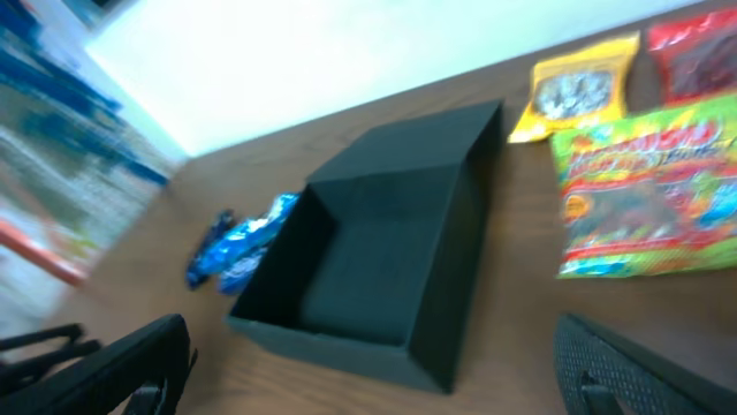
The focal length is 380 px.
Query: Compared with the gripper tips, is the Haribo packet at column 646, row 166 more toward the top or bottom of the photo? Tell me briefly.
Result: The Haribo packet at column 646, row 166 is nearer the top of the photo than the gripper tips.
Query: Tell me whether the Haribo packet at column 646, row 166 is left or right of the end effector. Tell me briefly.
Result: Should be right.
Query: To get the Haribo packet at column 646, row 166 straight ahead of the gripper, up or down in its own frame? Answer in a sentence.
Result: Go down.
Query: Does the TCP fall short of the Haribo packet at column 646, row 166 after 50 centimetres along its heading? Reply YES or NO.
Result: NO
